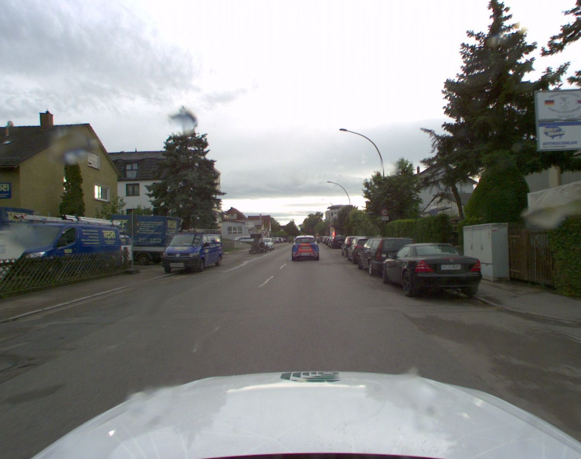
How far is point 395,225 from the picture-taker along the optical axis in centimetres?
2386

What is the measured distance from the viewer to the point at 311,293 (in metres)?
8.86

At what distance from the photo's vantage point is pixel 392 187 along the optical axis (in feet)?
89.7

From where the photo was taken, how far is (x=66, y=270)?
1339 cm

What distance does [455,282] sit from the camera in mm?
7981

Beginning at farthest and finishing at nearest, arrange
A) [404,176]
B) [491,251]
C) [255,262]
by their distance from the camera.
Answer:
[404,176] > [255,262] > [491,251]

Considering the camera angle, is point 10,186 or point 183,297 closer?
point 183,297

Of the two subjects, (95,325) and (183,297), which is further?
(183,297)

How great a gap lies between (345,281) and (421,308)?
169 inches

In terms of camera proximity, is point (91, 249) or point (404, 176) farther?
point (404, 176)

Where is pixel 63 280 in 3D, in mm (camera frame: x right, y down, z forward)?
(-8145, 1843, 13229)

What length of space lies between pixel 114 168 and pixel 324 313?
109 feet

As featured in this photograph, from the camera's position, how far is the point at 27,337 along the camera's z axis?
6243mm

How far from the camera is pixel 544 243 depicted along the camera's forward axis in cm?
873

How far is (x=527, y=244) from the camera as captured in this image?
30.9 feet

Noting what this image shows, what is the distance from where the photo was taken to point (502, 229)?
10.3 m

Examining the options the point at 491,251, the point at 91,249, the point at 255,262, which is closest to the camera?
the point at 491,251

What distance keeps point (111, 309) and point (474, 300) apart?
817 cm

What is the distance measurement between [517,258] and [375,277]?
164 inches

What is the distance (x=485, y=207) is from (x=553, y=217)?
429 cm

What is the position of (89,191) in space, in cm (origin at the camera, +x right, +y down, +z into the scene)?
(-1650, -303, 3024)

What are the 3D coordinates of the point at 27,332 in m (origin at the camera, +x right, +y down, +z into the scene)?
(-4.76, 1.85, 6.66)

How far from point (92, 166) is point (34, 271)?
21927 mm
